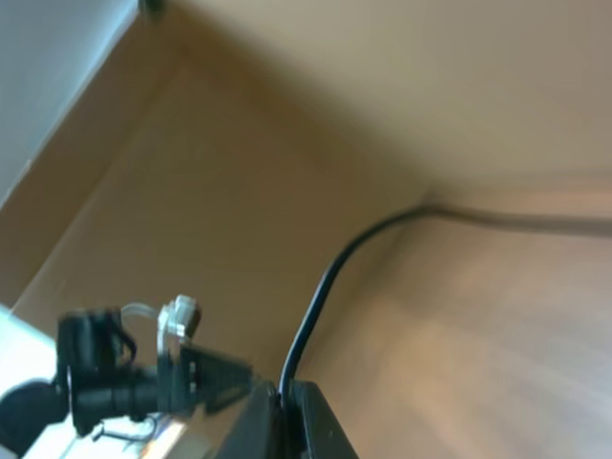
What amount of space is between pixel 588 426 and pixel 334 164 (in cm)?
71.1

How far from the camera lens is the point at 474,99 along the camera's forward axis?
2.173 feet

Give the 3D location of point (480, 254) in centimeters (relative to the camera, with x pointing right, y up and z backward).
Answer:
(27.4, -4.0, -74.0)

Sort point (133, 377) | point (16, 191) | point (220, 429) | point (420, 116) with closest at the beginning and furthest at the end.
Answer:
point (133, 377), point (420, 116), point (16, 191), point (220, 429)

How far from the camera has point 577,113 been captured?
1.795 feet

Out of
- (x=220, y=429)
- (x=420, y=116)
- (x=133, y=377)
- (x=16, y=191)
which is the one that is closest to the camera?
(x=133, y=377)

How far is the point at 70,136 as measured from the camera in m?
0.93

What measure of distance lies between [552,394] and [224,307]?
68.6 cm

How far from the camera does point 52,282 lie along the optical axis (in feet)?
3.09

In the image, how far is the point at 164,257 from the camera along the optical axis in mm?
979

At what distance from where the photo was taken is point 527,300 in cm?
59.0

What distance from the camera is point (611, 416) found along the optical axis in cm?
41.5

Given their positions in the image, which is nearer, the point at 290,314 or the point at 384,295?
the point at 384,295

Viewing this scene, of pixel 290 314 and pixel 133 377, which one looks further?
pixel 290 314

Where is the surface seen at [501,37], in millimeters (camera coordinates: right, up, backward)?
(214, 211, -514)

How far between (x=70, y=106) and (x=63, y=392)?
653mm

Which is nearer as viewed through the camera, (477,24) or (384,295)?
(477,24)

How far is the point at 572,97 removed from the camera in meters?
0.53

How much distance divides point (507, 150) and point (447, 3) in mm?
298

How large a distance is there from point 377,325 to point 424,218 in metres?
0.27

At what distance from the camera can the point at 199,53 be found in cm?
96.0

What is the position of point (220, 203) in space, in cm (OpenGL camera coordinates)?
(-18.5, 5.7, -99.2)

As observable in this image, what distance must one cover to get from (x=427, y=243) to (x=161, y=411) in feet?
2.01
